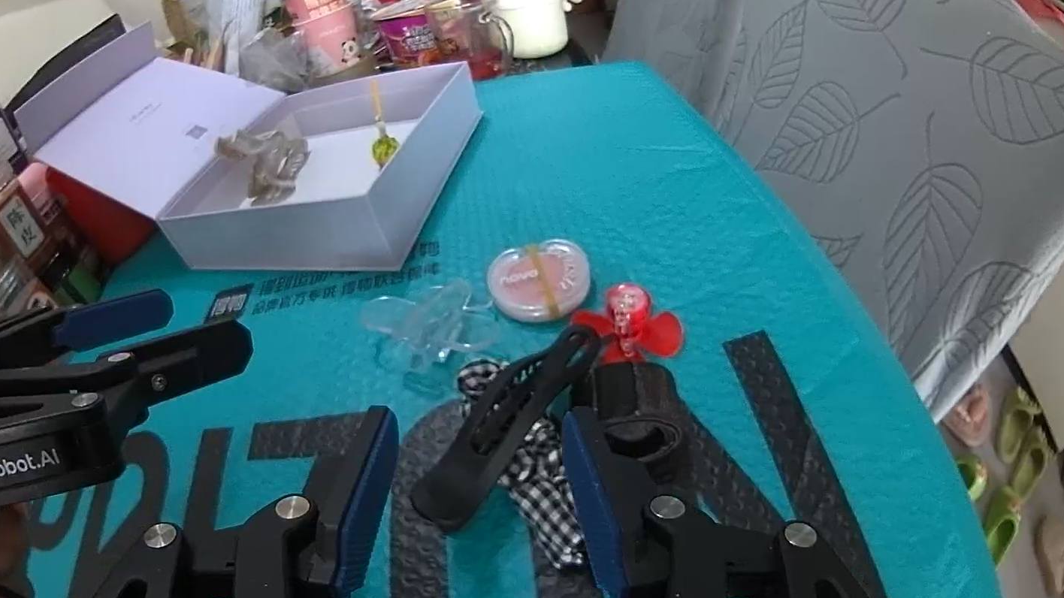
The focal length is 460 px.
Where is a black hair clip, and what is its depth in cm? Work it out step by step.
Pixel: (512, 422)
Opposite edges: (477, 399), (524, 437)
Apparent span = √((524 - 477)² + (437 - 399)²) = 60 px
Physical span ≈ 2.2 cm
Depth = focal length · physical span / apparent span = 460 · 2.2 / 60 = 16.9 cm
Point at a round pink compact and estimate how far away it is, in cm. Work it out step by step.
Pixel: (540, 280)
Opposite edges: (489, 293), (591, 273)
Apparent span = √((591 - 489)² + (293 - 273)²) = 104 px
Physical span ≈ 5.5 cm
Depth = focal length · physical span / apparent span = 460 · 5.5 / 104 = 24.3 cm
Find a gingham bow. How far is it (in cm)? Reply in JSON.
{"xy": [551, 511], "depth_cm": 15.1}
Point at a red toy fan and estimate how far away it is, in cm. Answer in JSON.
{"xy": [630, 327], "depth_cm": 19.4}
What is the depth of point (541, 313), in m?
0.23
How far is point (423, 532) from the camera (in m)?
0.17
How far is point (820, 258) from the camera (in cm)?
20.9
